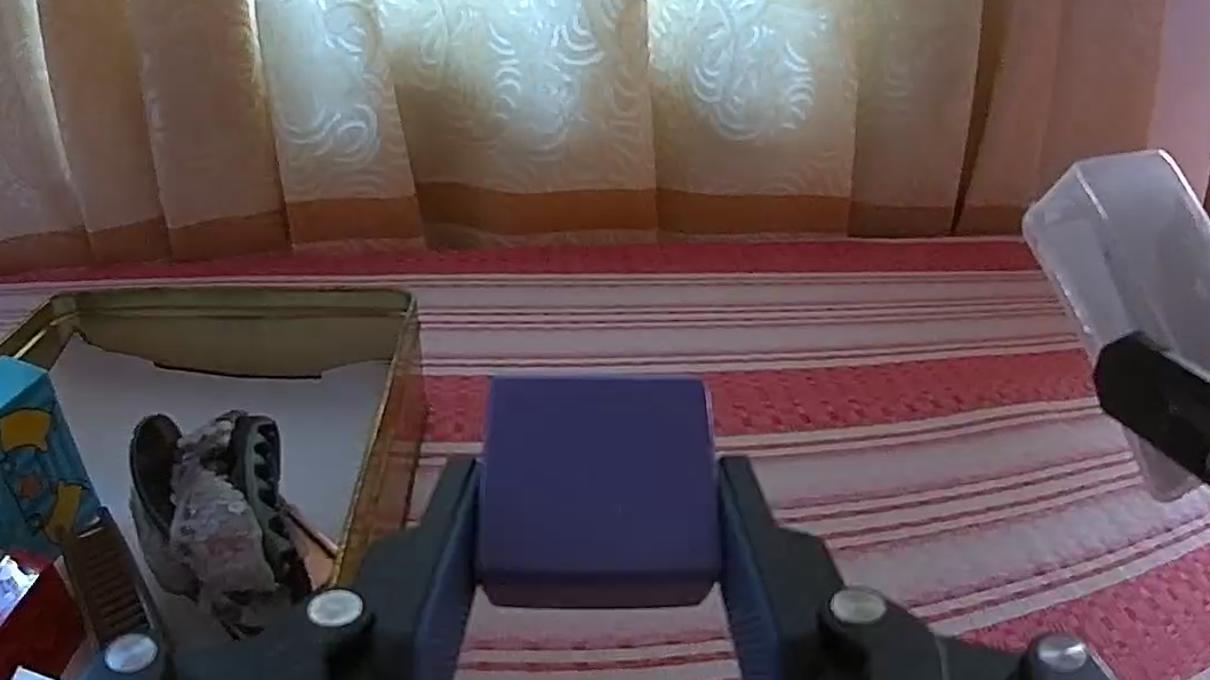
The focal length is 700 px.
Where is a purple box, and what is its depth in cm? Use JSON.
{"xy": [599, 473], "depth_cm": 10.7}
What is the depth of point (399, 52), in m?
0.427
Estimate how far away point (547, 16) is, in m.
0.397
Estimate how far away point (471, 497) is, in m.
0.105
